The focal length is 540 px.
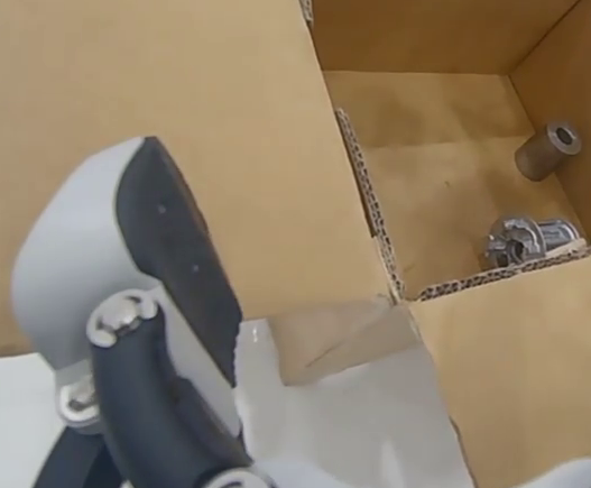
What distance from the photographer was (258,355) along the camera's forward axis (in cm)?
35.1

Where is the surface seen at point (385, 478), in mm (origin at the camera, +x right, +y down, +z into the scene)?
(54, 141, 342)

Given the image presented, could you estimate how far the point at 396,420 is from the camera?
35.7 cm

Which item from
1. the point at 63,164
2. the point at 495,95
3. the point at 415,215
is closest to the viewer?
the point at 63,164

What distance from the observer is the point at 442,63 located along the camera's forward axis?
1.523 ft

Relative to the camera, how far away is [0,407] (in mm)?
310

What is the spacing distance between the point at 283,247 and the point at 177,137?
0.049 metres

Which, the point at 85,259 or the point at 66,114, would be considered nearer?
the point at 85,259

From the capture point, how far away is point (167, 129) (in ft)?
0.592

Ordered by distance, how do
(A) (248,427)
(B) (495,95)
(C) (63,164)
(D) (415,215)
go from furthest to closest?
(B) (495,95) > (D) (415,215) > (A) (248,427) > (C) (63,164)

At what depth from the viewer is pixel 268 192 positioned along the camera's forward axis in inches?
7.54

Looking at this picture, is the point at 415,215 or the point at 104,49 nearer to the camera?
the point at 104,49

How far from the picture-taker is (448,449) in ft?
1.173

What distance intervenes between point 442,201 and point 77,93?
313 millimetres

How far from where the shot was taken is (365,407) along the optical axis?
1.165ft

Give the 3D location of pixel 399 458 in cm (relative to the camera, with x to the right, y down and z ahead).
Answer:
(6.5, 13.3, 34.9)

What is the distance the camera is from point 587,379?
212mm

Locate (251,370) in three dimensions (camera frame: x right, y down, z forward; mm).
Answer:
(-24, 74, 347)

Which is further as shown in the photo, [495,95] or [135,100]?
[495,95]

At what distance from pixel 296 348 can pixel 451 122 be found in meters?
0.258

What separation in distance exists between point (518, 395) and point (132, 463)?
0.528 ft

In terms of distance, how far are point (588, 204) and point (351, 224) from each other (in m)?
0.343

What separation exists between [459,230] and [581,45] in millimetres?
202
